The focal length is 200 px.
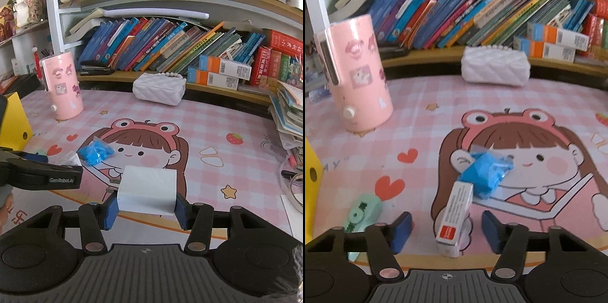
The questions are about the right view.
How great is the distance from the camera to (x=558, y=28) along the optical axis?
1.072 feet

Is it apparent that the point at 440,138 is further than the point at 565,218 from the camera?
Yes

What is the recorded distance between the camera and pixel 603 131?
0.25 metres

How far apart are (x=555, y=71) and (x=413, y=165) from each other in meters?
0.39

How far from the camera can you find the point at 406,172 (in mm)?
206

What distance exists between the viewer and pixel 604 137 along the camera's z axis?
242 mm

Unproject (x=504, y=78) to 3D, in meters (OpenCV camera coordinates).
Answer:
(0.084, -0.130, 0.327)

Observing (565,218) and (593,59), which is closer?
(565,218)

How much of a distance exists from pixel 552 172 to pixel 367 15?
0.959ft

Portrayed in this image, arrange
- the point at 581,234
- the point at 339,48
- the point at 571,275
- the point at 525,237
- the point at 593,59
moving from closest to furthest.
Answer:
the point at 571,275, the point at 525,237, the point at 581,234, the point at 339,48, the point at 593,59

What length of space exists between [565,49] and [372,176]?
46.1 cm

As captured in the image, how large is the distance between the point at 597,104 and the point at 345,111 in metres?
0.44

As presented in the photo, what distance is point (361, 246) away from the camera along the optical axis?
0.257 feet

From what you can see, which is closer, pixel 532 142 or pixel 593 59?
pixel 532 142

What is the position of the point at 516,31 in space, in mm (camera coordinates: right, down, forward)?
(141, -282, 385)

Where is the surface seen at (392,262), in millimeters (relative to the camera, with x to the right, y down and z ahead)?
(-23, 41, 61)

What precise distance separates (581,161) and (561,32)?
1.016ft

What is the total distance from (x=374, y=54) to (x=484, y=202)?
0.731ft

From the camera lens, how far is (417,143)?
23.9 centimetres

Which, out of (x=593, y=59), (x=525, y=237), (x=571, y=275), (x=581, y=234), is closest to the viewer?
(x=571, y=275)

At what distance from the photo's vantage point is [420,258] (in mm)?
139

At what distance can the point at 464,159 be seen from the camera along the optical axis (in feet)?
0.71

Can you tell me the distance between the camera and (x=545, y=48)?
365 millimetres
